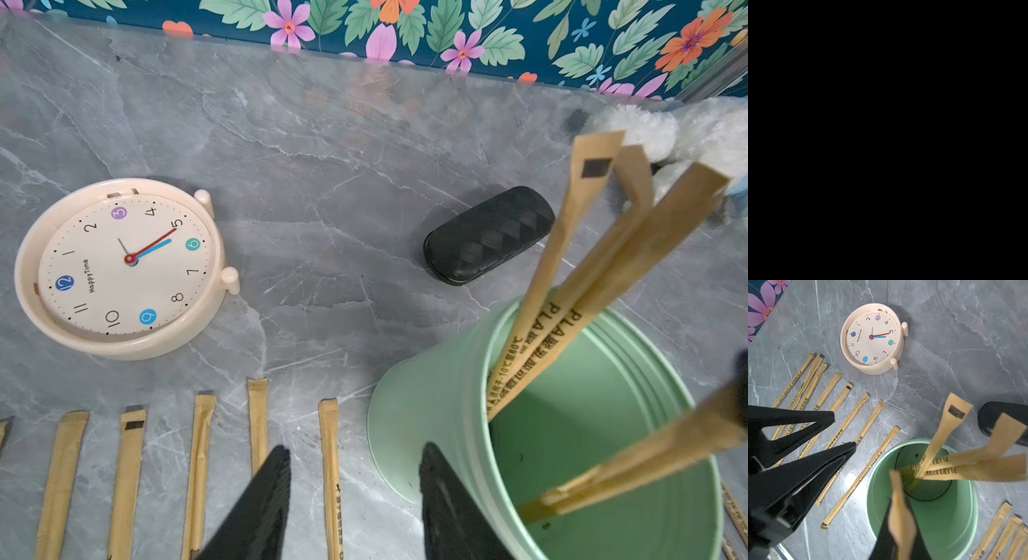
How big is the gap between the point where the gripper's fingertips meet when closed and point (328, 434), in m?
0.154

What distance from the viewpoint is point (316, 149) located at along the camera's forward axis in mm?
336

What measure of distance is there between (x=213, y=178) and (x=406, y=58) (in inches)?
12.78

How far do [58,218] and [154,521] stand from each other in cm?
20.3

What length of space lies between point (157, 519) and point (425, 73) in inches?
20.26

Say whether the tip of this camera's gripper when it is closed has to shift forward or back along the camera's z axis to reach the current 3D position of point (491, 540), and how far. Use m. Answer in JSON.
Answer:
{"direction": "back", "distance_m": 0.033}

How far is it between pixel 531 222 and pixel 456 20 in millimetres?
286

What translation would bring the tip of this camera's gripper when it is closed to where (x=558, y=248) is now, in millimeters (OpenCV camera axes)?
(64, -60, 10)

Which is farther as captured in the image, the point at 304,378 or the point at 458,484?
the point at 304,378

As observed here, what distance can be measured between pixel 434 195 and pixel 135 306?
0.955 feet

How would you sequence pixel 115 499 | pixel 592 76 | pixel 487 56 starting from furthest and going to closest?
pixel 592 76, pixel 487 56, pixel 115 499

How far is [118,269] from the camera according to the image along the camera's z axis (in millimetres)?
213

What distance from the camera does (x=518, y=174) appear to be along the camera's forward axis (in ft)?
1.331

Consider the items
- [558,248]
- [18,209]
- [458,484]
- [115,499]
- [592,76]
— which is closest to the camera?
[458,484]

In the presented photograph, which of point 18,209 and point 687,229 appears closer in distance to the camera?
point 687,229

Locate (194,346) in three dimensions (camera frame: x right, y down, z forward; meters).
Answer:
(-0.138, 0.047, 0.234)

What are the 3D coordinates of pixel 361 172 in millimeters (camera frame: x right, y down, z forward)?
(-16, -110, 340)

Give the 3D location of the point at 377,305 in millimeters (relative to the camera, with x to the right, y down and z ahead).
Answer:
(3, 22, 286)

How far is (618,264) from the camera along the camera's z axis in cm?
9.9

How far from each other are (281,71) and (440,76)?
8.52 inches

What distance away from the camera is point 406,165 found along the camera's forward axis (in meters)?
0.361

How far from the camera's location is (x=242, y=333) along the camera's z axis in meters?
0.246

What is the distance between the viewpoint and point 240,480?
0.210 m

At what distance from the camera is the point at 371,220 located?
319 mm

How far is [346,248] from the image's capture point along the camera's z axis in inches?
11.80

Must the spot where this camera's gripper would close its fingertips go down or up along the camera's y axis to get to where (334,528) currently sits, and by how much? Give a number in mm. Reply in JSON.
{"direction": "down", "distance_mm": 108}

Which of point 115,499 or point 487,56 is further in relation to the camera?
point 487,56
